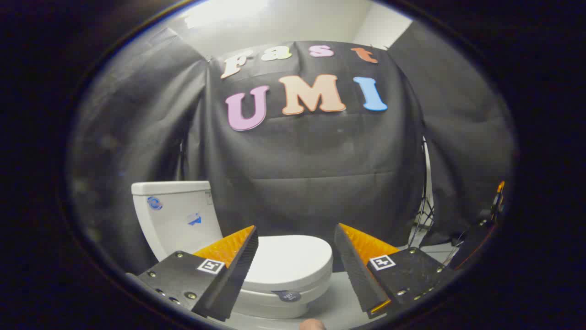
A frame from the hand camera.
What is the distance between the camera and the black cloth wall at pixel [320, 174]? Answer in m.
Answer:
0.766 m
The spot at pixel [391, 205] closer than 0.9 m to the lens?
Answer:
yes
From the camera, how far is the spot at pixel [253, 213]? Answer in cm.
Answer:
81.1 cm
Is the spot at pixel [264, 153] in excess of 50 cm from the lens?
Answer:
yes
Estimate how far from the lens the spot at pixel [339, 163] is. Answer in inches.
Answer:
29.6 in
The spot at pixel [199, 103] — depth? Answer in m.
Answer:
0.822 m
